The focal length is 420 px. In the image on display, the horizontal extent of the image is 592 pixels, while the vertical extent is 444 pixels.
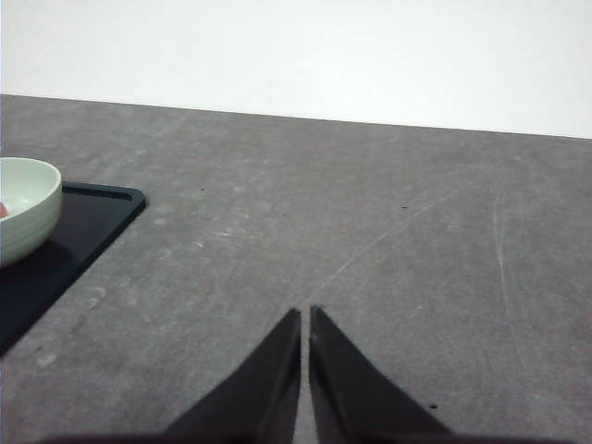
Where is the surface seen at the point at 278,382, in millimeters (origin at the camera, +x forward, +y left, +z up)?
(82, 5, -32)

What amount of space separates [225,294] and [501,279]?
230mm

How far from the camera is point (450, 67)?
651 millimetres

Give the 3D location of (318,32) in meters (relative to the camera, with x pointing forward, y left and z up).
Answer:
(0.645, -0.022, 0.289)

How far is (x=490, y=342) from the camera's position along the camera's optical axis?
0.293m

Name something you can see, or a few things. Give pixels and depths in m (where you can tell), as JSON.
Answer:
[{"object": "bowl", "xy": [23, 208]}, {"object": "tray", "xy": [88, 223], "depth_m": 0.393}]

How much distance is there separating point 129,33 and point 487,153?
0.585 metres

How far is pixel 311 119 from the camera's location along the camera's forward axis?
70.4 cm

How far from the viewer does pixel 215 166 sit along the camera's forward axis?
52.2 centimetres

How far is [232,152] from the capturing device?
1.857 ft

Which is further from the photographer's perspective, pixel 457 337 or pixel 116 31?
pixel 116 31

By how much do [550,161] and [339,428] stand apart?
63.0cm

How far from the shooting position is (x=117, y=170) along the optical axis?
1.641ft

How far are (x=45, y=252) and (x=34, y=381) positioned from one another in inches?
5.39

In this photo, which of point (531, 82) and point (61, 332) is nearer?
point (61, 332)

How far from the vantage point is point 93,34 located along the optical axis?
0.678 metres

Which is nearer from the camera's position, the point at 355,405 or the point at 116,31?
the point at 355,405

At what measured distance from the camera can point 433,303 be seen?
1.066 ft
